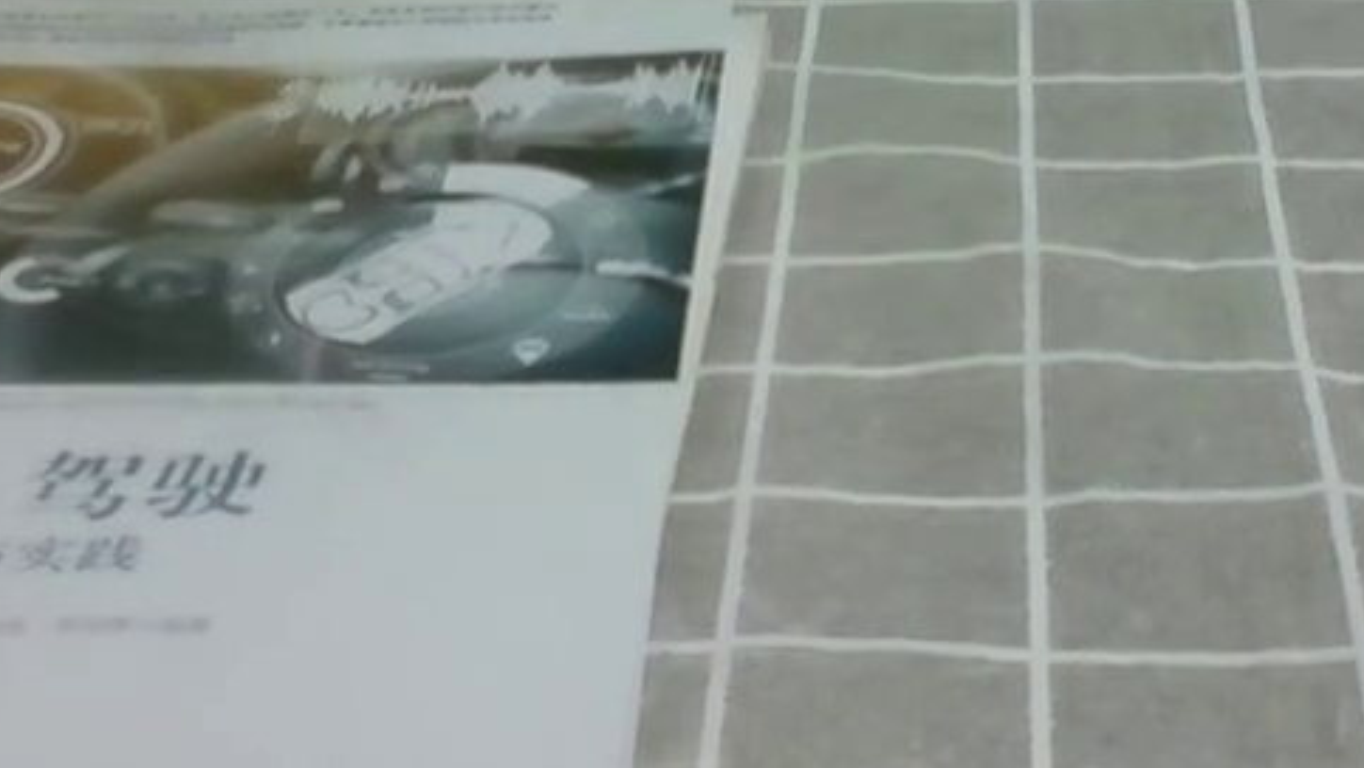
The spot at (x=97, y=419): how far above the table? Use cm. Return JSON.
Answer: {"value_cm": 2.3}
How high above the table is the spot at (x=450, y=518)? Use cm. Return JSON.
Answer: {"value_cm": 2.1}
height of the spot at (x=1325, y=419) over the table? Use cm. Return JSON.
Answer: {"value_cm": 0.0}
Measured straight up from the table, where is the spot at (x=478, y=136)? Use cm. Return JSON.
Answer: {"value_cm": 2.5}
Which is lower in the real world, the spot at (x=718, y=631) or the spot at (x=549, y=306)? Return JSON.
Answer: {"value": "spot at (x=718, y=631)"}
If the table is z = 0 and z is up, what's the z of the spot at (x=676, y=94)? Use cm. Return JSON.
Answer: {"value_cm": 2.5}
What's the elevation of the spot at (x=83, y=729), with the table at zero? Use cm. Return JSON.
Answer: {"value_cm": 2.2}
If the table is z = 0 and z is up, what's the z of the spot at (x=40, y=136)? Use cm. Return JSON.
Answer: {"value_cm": 2.7}
